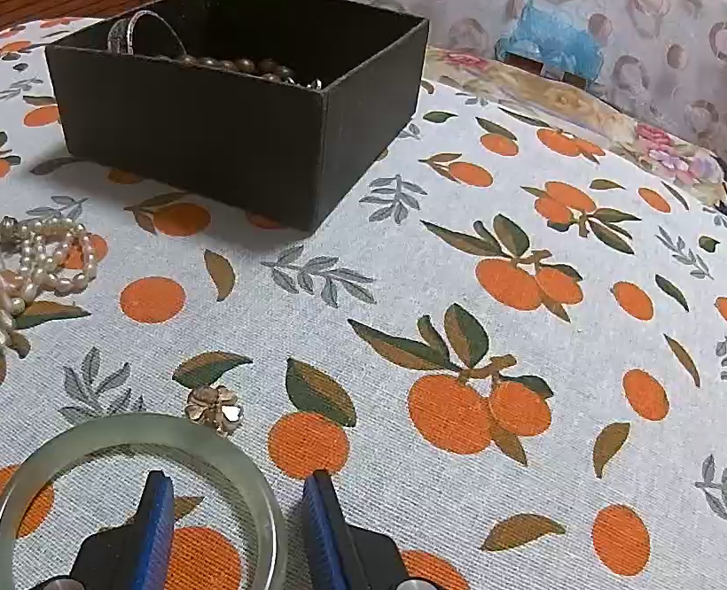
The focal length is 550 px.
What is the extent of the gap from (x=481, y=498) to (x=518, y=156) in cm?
19.5

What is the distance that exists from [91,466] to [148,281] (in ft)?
0.229

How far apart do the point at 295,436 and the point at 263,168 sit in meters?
0.097

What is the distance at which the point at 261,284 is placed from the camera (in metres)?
0.177

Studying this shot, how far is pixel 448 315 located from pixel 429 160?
0.102m

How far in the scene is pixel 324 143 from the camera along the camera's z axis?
0.570 feet

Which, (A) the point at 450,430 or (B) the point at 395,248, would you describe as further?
(B) the point at 395,248

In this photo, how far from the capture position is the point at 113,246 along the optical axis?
180mm

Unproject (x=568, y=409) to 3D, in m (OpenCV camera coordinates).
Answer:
(0.066, 0.033, 0.161)

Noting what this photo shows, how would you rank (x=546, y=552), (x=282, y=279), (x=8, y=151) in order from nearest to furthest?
1. (x=546, y=552)
2. (x=282, y=279)
3. (x=8, y=151)

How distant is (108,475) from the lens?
0.120 meters

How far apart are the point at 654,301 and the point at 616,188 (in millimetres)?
87

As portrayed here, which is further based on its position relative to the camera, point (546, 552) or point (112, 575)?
point (546, 552)

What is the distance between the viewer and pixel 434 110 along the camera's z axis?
298mm

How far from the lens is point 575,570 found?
4.84 inches

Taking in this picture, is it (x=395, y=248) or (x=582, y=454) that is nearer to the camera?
(x=582, y=454)

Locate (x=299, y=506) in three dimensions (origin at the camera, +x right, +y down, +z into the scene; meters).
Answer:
(-0.014, 0.051, 0.124)

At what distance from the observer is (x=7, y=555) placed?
98 mm

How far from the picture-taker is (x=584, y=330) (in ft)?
0.615

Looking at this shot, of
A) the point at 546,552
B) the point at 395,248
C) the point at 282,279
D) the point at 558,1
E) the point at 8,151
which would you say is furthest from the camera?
the point at 558,1

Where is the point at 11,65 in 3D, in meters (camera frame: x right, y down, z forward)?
(-0.242, -0.178, 0.312)

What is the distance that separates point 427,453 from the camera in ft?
0.465

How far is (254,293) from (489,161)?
0.496ft
